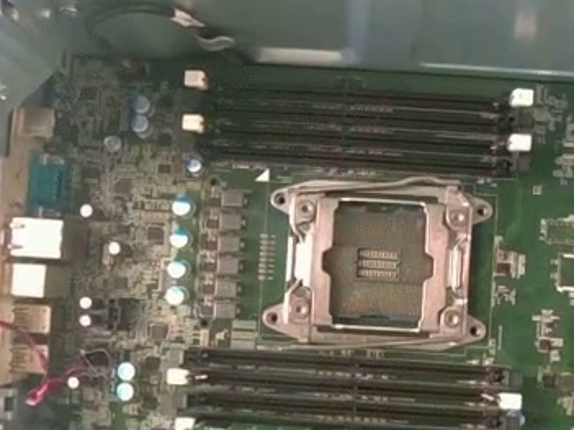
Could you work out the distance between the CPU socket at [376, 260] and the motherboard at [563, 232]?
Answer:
They're about 4 inches apart.
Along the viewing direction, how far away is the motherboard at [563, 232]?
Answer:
Roughly 12 inches from the viewpoint.
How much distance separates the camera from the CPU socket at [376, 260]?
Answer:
Approximately 12 inches.
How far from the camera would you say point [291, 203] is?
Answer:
I'd estimate 12 inches.
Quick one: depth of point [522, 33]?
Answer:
Looks like 10 inches.
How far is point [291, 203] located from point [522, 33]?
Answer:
Around 5 inches.
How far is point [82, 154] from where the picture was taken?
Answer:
It's 13 inches away.
